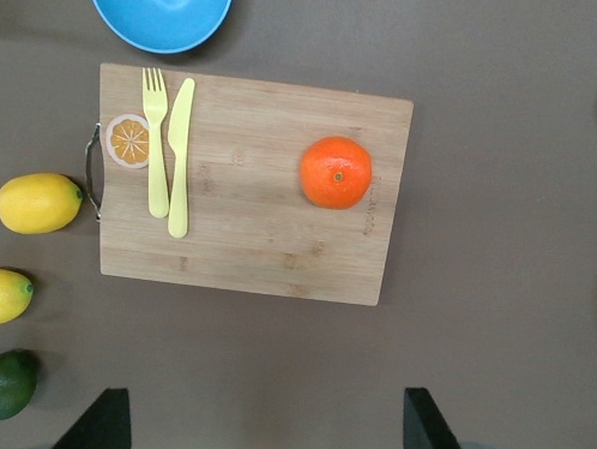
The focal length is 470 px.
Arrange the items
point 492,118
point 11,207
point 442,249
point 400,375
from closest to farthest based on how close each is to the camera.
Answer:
point 11,207 → point 492,118 → point 442,249 → point 400,375

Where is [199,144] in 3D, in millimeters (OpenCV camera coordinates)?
(-107, -86, 500)

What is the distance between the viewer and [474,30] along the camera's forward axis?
0.480 meters

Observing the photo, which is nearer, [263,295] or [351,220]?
[351,220]

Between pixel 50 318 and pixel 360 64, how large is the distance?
0.476 m

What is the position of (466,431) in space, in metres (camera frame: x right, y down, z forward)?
(0.225, 0.276, 0.617)

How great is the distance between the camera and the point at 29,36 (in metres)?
0.481

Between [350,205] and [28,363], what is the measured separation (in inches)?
17.31

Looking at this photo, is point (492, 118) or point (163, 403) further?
point (163, 403)

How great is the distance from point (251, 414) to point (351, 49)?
466 mm

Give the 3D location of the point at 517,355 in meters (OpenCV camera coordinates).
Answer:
(0.277, 0.166, 0.586)

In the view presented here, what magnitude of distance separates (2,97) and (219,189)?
254 millimetres

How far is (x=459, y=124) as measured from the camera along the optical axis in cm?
50.7

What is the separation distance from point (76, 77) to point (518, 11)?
0.469 m

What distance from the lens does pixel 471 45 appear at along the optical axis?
0.484 metres

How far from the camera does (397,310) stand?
56.7 centimetres

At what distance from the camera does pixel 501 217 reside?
0.536 meters

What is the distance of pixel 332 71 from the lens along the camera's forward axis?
491mm

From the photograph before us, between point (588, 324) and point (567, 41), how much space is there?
0.338 m

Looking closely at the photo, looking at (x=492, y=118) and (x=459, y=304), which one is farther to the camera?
(x=459, y=304)

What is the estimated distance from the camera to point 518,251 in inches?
21.54

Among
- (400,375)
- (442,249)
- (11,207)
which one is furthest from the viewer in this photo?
(400,375)

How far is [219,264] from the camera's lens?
54.0cm
